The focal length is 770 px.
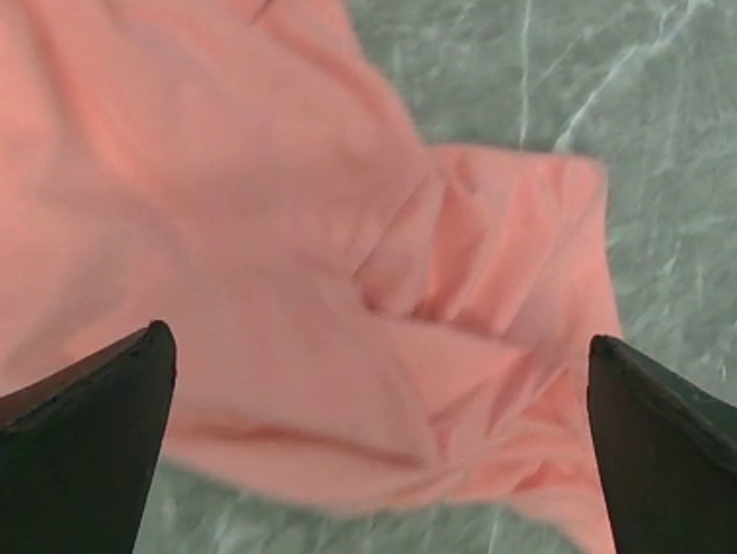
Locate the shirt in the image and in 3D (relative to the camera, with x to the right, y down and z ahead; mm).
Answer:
(141, 176), at (-89, -40, 304)

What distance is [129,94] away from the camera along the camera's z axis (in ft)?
0.985

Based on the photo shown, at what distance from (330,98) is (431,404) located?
0.139 m

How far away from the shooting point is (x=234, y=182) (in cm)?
31.2

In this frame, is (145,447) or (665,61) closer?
(145,447)

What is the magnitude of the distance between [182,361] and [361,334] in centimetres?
7.2

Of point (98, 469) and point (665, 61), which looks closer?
point (98, 469)

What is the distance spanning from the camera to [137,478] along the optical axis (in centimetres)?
13.3

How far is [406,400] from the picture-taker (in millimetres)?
319

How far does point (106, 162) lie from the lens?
0.300m

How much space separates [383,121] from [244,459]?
0.496 ft

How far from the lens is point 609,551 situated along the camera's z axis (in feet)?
1.369

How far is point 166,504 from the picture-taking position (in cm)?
32.0

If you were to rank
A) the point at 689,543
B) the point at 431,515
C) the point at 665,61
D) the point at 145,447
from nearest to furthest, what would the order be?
the point at 689,543, the point at 145,447, the point at 431,515, the point at 665,61

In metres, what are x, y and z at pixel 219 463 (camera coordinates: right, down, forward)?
(-0.060, 0.075, 0.313)

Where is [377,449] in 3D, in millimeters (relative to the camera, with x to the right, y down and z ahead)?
(4, 72, 322)

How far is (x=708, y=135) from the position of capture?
0.451 m

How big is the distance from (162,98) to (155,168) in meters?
0.028
